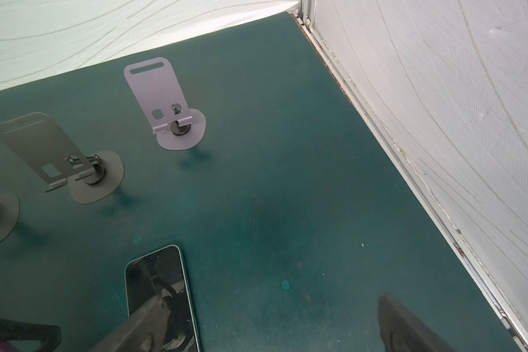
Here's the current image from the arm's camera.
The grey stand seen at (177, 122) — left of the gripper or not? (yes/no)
Yes.
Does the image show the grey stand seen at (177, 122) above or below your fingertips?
Above.
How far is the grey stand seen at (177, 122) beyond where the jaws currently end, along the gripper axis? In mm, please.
276
